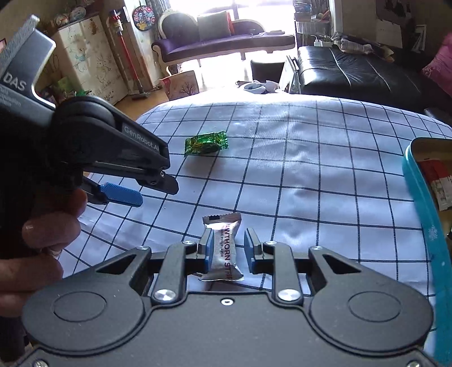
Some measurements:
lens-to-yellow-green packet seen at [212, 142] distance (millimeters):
255
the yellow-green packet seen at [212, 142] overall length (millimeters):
57
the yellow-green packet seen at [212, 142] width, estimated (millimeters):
25
